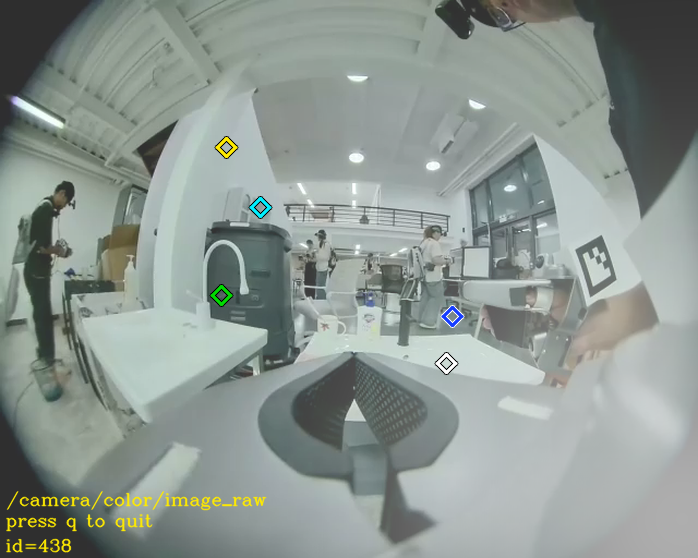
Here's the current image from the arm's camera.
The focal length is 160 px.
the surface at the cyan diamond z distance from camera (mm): 2456
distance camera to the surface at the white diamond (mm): 452
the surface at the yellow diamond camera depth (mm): 1527
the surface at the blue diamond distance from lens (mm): 2967
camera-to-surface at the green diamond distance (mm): 889
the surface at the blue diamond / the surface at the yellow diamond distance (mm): 4701
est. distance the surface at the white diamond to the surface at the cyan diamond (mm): 3081
